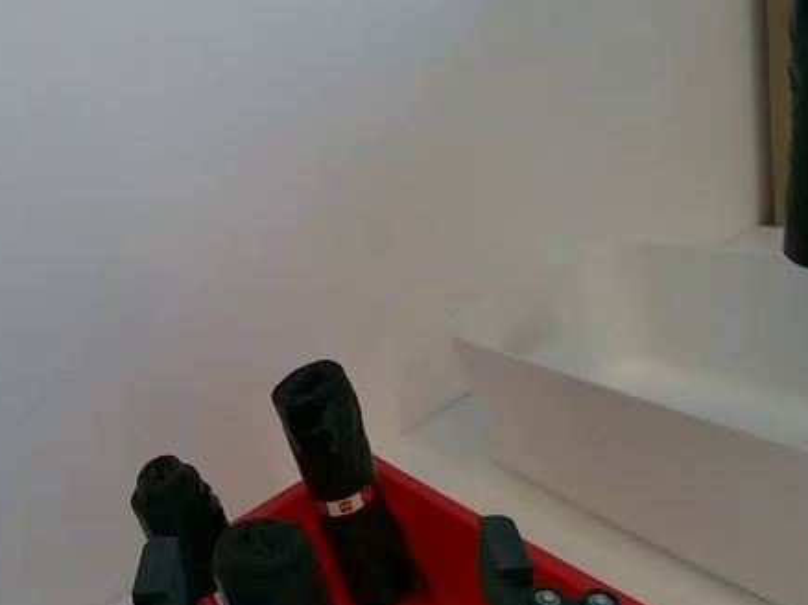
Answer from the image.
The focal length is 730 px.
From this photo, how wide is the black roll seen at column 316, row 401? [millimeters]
39

